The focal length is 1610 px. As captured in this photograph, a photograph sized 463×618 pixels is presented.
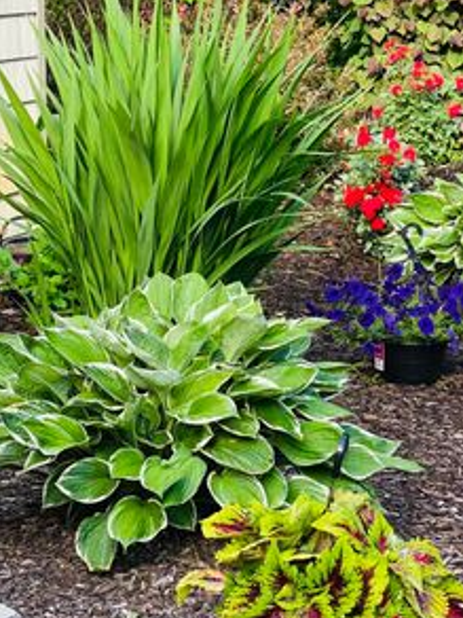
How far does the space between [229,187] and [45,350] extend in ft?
3.22

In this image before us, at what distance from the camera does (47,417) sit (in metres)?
3.48

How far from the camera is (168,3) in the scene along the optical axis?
11.1m

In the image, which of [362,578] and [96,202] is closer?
[362,578]

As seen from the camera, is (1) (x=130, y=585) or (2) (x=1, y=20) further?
(2) (x=1, y=20)

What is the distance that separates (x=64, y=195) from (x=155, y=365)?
105 centimetres

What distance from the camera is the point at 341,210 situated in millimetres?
7310

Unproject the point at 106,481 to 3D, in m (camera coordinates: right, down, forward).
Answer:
(-0.27, 0.37, 3.43)

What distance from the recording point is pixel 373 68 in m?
10.5

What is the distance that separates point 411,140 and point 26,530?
632 centimetres

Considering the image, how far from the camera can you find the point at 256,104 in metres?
4.47

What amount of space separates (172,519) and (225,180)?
1.30m

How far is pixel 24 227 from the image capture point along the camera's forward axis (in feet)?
22.0

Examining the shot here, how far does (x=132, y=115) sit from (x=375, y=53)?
6697mm

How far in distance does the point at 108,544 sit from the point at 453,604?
0.87 m

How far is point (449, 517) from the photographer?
12.3 ft

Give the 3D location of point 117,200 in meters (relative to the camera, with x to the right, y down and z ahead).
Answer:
(-0.31, -0.29, 4.31)

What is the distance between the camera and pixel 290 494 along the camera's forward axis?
3494mm

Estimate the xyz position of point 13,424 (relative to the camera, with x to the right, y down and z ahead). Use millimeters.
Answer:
(-475, 251, 3500)

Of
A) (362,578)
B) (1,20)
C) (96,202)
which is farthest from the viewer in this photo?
(1,20)

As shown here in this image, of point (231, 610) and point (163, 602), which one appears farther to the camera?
point (163, 602)

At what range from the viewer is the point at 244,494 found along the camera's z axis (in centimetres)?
337

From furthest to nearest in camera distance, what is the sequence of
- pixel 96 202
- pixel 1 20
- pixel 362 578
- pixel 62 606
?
pixel 1 20, pixel 96 202, pixel 62 606, pixel 362 578
